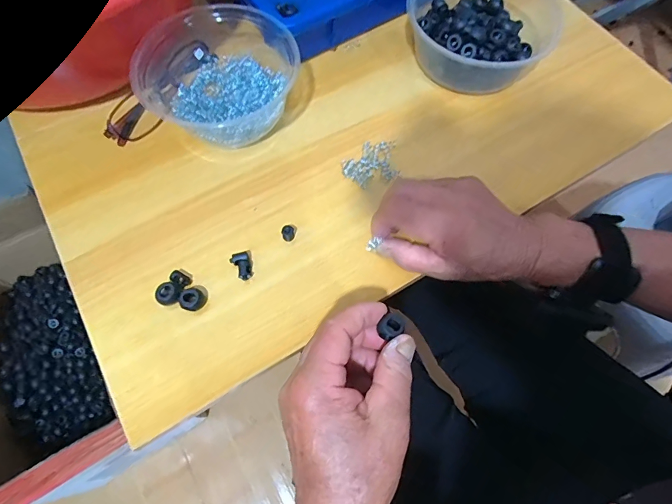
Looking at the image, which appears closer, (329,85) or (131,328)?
(131,328)

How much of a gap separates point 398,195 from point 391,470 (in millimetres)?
182

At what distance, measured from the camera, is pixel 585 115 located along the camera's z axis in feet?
1.297

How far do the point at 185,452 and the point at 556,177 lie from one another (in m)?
0.719

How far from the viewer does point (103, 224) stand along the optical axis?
33.7 centimetres

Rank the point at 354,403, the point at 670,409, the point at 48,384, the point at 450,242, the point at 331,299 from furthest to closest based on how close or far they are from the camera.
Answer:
the point at 48,384, the point at 670,409, the point at 331,299, the point at 450,242, the point at 354,403

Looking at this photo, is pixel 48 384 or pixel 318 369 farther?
pixel 48 384

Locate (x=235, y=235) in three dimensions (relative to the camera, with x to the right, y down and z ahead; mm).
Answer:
(-83, -14, 333)

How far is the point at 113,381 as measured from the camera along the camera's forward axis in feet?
0.941

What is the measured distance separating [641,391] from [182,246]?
0.435 meters

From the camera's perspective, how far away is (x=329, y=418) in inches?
8.32

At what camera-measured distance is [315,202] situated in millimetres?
347

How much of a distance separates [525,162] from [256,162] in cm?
25.5

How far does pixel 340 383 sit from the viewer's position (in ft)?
0.730

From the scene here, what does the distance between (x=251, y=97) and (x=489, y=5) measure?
267 mm

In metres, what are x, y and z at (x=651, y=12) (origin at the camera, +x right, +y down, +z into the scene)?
(0.970, -0.735, 1.185)

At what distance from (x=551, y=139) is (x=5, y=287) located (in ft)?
2.834

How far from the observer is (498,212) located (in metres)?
0.291

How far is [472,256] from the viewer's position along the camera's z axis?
28.4 cm

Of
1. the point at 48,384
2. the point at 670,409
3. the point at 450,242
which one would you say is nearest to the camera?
the point at 450,242

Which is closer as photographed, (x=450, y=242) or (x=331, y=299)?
(x=450, y=242)

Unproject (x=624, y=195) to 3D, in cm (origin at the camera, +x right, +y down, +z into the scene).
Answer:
(43.3, -8.5, 58.5)

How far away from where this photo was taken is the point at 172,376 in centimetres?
28.9
